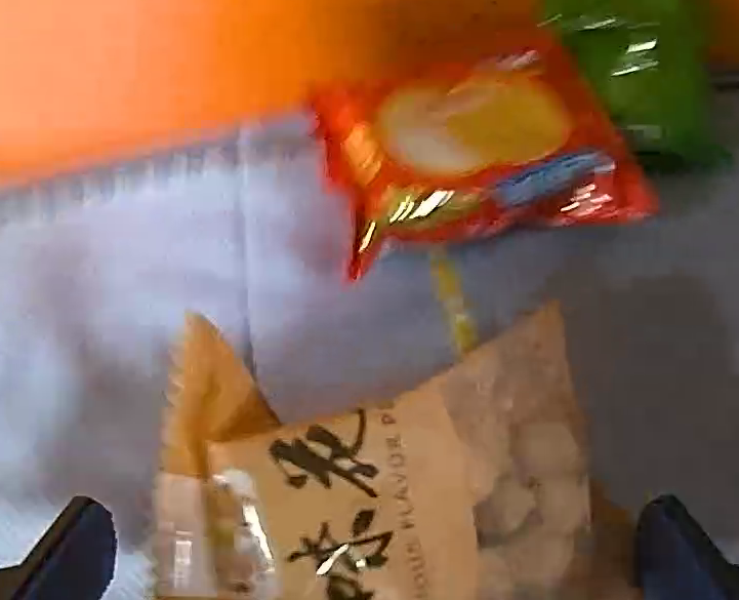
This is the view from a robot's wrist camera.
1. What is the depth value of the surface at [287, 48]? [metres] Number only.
0.151
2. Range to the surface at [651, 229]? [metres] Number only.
0.142
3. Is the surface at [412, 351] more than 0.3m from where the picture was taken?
no
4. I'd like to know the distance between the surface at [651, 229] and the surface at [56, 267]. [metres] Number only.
0.143
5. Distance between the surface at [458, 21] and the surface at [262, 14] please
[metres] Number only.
0.051
